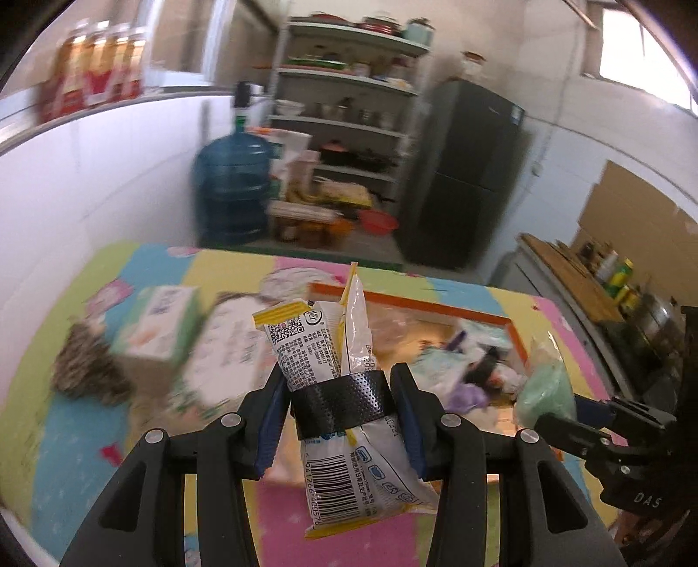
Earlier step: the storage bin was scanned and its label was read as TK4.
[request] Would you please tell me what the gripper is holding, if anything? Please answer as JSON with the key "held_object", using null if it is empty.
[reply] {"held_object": "crinkly white and yellow printed packet"}
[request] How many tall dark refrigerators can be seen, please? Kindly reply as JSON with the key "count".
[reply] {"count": 1}
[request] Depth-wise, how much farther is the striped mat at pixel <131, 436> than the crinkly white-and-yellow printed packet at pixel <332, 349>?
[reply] Looks like 0.059 m.
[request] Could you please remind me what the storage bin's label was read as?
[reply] TK4
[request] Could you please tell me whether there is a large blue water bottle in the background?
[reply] Yes, there is.
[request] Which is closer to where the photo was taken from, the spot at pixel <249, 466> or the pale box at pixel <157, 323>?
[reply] The spot at pixel <249, 466>, I think.
